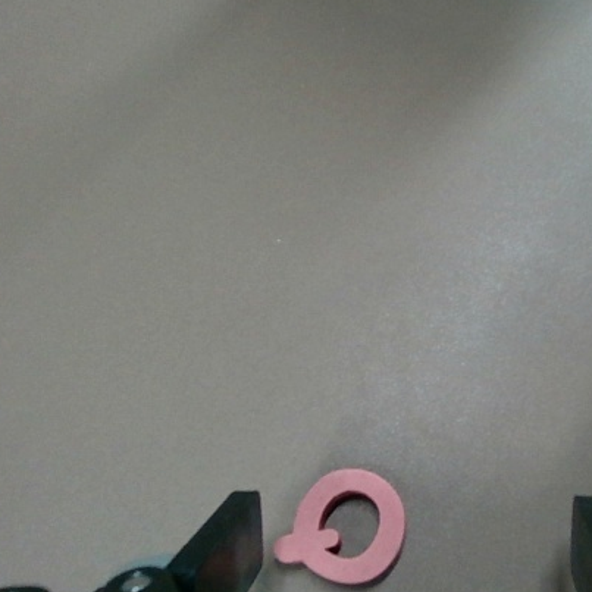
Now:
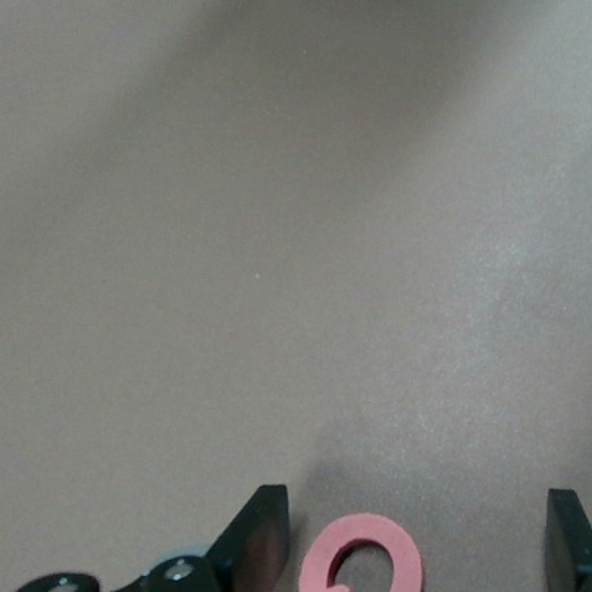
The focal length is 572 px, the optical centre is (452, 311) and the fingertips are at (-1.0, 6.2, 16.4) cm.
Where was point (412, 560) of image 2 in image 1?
[396, 515]
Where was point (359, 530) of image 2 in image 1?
[351, 483]
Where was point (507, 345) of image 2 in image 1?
[503, 334]
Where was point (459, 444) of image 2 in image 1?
[449, 417]
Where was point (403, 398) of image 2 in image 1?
[402, 370]
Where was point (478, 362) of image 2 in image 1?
[474, 345]
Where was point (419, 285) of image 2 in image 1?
[428, 268]
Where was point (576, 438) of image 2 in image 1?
[555, 425]
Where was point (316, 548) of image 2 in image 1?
[312, 494]
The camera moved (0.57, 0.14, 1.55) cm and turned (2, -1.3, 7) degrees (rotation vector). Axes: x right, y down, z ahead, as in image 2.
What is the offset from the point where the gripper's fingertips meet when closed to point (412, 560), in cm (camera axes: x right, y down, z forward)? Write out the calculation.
In image 1: (396, 515)
Lens distortion: small
Corrected for the turn = (396, 515) rotated by (-2, 1.3, -7) degrees = (435, 542)
Parallax in x = 435 - 412 = 23 px
Pixels from centre = 435 - 452 = -17 px
Depth = (focal length · move right - pixels from centre · move ahead) / parallax = (572 · 0.57 - (-17) · 1.55) / 23 = (326.04 - (-26.35)) / 23 = 352.39 / 23 = 15.3 cm
Right of the camera = (x - centre x) · depth / focal length = (412 - 452) · 15.3 / 572 = -1.1 cm
Down from the camera = (y - centre y) · depth / focal length = (560 - 311) · 15.3 / 572 = 6.7 cm
From the fingertips = (right, down, depth) - fingertips = (-1.1, 6.7, 15.3) - (-1.0, 6.2, 16.4) = (-0.1, 0.5, -1.1) cm
Would the fingertips close on that exact spot? yes
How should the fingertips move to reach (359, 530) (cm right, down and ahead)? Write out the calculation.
In image 1: (351, 483)
Lens distortion: small
Corrected for the turn = (351, 483) rotated by (-2, 1.3, -7) degrees = (386, 515)
Parallax in x = 386 - 359 = 27 px
Pixels from centre = 386 - 452 = -66 px
Depth = (focal length · move right - pixels from centre · move ahead) / parallax = (572 · 0.57 - (-66) · 1.55) / 27 = (326.04 - (-102.3)) / 27 = 428.34 / 27 = 15.9 cm
Right of the camera = (x - centre x) · depth / focal length = (359 - 452) · 15.9 / 572 = -2.6 cm
Down from the camera = (y - centre y) · depth / focal length = (530 - 311) · 15.9 / 572 = 6.1 cm
From the fingertips = (right, down, depth) - fingertips = (-2.6, 6.1, 15.9) - (-1.0, 6.2, 16.4) = (-1.6, -0.1, -0.5) cm
Would the fingertips close on that exact spot? yes
